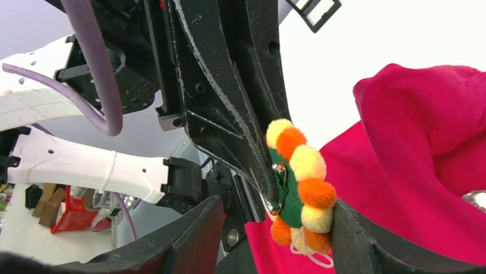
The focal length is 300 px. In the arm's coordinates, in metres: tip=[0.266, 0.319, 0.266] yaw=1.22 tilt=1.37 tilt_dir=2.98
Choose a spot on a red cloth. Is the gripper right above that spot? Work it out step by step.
Red cloth: pixel (454, 135)
Going straight down, the gripper lands at: (284, 206)
Error right in the picture ≈ 0.053 m
Error up in the picture ≈ 0.109 m
Picture right, in the arm's axes = (cos(yaw), sin(yaw)) = (cos(1.22), sin(1.22)) = (0.344, 0.939)
Picture up, in the arm's axes = (-sin(yaw), cos(yaw)) = (-0.939, 0.344)
Move = error right × picture right + error up × picture up = 0.053 × (0.344, 0.939) + 0.109 × (-0.939, 0.344) = (-0.084, 0.087) m
Target = tip + move = (0.266, 0.319) + (-0.084, 0.087) = (0.182, 0.406) m
Length of the move = √((-0.084)² + 0.087²) = 0.121 m
Lined up (within 0.02 m)? 0.121 ≥ 0.02, so no
